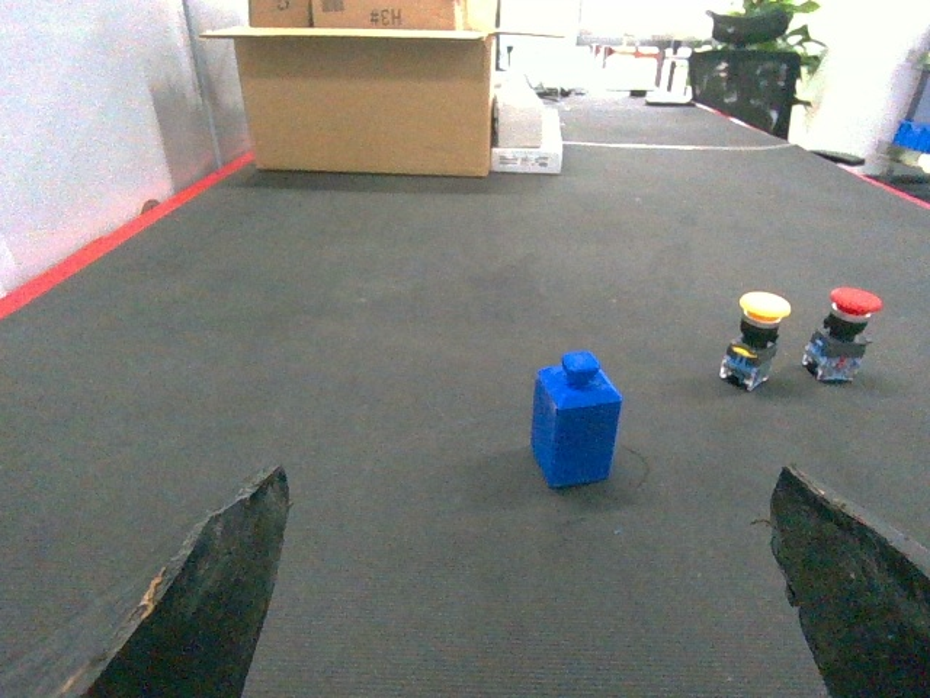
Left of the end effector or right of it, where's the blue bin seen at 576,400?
right

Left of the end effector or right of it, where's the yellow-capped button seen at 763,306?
right

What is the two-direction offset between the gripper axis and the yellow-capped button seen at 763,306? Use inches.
right: 9.0 in, then down: 5.2 in

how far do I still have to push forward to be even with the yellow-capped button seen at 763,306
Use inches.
14.0 in

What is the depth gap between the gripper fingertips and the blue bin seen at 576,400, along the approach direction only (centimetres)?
23.4 cm

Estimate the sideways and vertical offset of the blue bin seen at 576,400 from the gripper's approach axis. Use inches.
right: 2.2 in, then down: 5.5 in

